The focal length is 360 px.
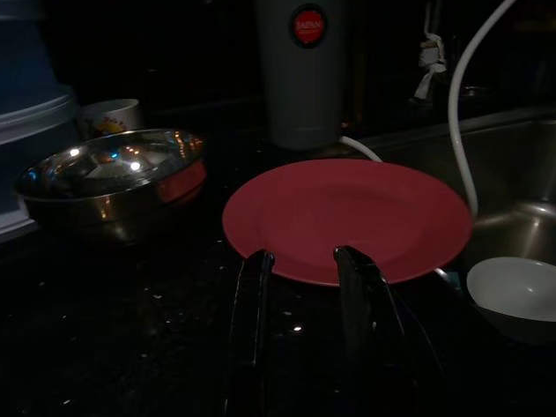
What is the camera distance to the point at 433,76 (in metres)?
0.59

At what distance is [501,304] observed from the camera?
0.48 m

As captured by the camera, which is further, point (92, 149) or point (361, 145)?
point (361, 145)

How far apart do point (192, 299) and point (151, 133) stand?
21.2 centimetres

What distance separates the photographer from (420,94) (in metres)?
0.61

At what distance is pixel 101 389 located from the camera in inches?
8.34

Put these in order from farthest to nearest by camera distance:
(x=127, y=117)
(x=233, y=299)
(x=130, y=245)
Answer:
(x=127, y=117)
(x=130, y=245)
(x=233, y=299)

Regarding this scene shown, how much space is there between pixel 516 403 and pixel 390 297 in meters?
0.16

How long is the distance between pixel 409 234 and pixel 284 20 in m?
0.30

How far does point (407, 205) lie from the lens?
356 mm

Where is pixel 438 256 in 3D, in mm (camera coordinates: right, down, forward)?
(119, 36, 263)

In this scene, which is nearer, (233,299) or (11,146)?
(233,299)

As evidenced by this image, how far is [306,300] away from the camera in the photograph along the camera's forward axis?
0.844 ft

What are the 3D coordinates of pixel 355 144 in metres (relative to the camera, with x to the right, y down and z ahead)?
(0.122, -0.101, 0.561)

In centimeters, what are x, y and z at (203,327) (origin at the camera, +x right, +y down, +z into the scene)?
(-5.2, 8.3, 24.8)

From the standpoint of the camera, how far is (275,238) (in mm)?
326

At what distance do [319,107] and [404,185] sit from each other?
180mm

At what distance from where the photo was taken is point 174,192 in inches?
12.24

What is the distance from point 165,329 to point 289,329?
88mm

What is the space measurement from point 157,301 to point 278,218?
13.9 cm

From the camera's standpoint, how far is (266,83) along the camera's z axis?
0.50m

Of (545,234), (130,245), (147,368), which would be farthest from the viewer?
(545,234)

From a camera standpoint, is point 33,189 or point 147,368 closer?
point 147,368
